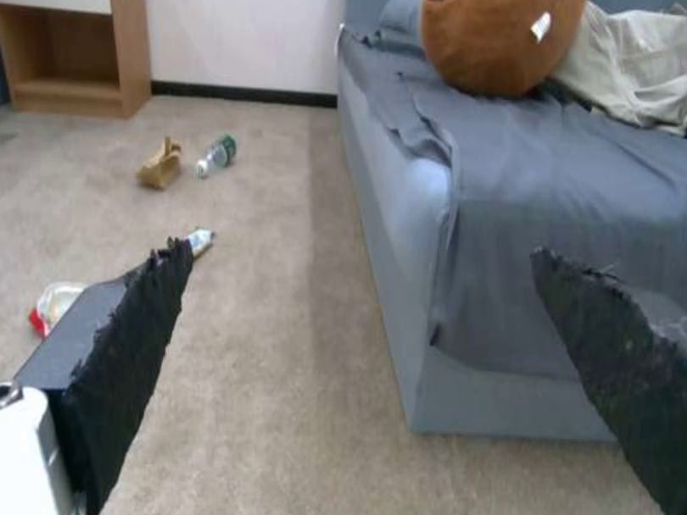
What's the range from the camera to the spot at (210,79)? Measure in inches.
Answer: 71.0
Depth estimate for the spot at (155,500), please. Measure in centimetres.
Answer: 49.0
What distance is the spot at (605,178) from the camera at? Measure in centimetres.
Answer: 49.0
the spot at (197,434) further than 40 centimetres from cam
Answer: yes
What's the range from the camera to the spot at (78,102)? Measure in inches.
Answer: 58.2
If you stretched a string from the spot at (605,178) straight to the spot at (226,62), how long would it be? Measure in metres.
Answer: 1.639
